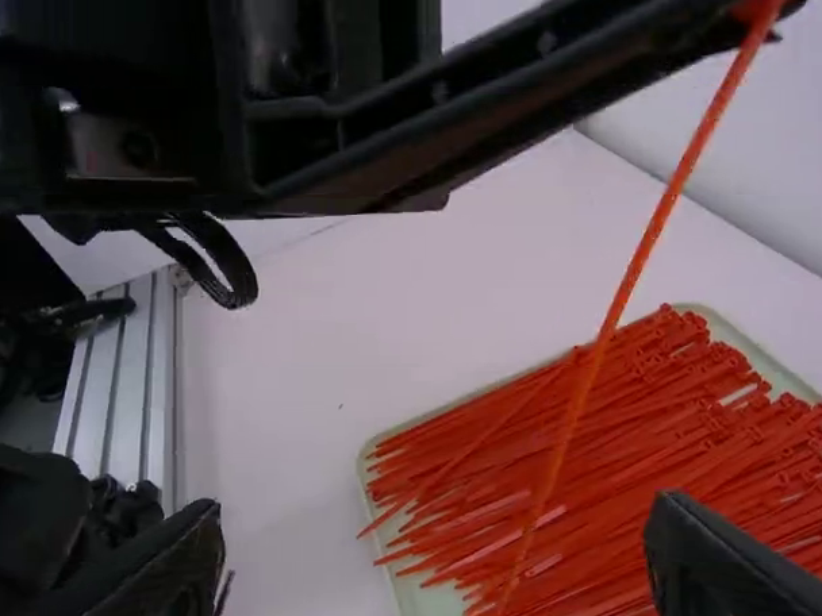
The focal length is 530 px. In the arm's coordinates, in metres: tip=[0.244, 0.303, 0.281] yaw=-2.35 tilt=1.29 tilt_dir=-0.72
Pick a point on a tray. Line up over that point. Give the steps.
Tray: pixel (402, 588)
Where the gripper would land: below the picture
Gap right in the picture: about -0.092 m
Gap up in the picture: about 0.117 m
Picture right, in the arm's axes = (cos(yaw), sin(yaw)) = (cos(-2.35), sin(-2.35)) = (-0.703, -0.711)
Picture up, in the arm's axes = (-sin(yaw), cos(yaw)) = (0.711, -0.703)
Move = gap right * picture right + gap up * picture up = -0.092 * (-0.703, -0.711) + 0.117 * (0.711, -0.703) = (0.148, -0.017) m
Target = tip + move = (0.244, 0.303) + (0.148, -0.017) = (0.392, 0.286) m
Length of the move = sqrt(0.148^2 + (-0.017)^2) = 0.149 m
Already lined up (within 0.02 m)? 0.149 >= 0.02, so no
